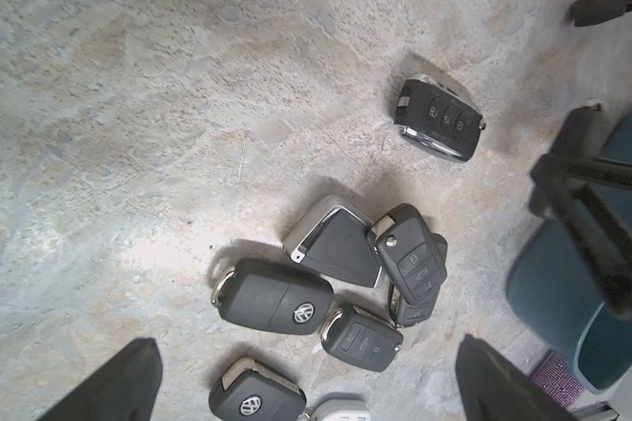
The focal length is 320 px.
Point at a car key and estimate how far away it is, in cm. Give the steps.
Location: (269, 296)
Edge pixels: (263, 330), (280, 265)
Apparent size = √((280 - 263)² + (330 - 265)²) = 67 px
Physical size ≈ 3.4 cm
Depth = focal length · physical size / apparent size = 320 · 3.4 / 67 = 16.2 cm
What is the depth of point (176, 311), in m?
0.164
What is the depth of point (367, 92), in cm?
17.2
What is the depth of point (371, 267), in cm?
19.7
